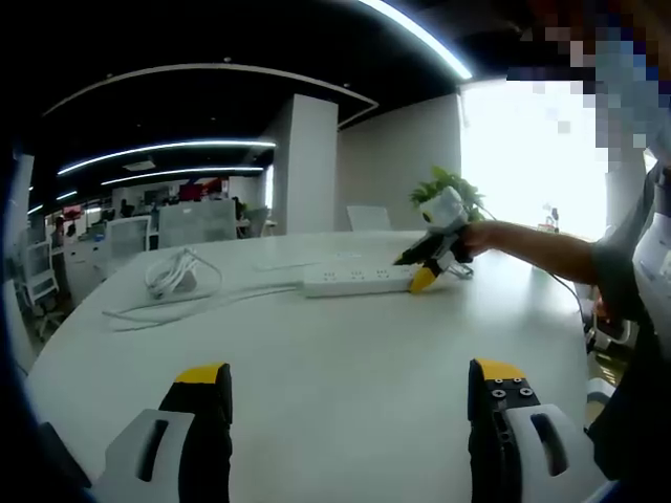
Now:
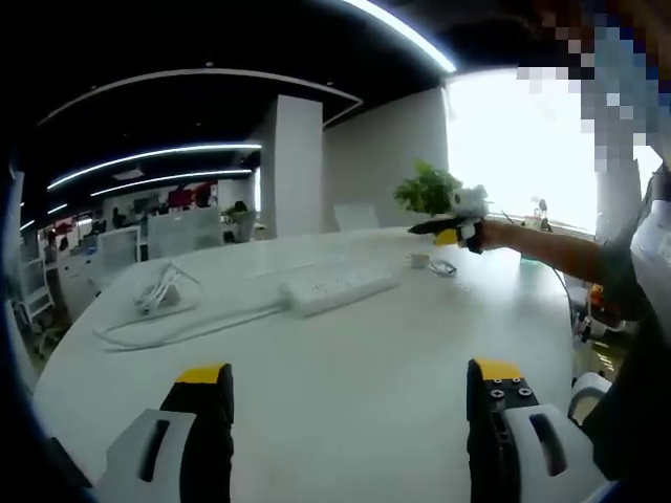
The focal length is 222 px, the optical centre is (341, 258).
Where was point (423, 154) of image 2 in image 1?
[437, 159]
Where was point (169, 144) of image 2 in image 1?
[182, 137]
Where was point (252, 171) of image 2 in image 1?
[264, 169]
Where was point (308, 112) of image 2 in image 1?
[324, 113]
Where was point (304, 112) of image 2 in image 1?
[319, 112]
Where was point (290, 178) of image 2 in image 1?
[303, 177]
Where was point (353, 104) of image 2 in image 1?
[369, 106]
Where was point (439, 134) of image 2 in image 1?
[454, 141]
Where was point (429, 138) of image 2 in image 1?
[443, 144]
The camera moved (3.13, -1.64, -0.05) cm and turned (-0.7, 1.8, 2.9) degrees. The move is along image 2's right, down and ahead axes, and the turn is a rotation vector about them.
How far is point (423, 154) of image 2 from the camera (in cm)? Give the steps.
Match in image 1: (437, 159)
Lens distortion: too large to triangulate
Depth by eye ≈ 218.5 cm
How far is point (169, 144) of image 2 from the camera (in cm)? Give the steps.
Match in image 1: (182, 137)
Lens distortion: too large to triangulate
Depth by eye ≈ 276.7 cm
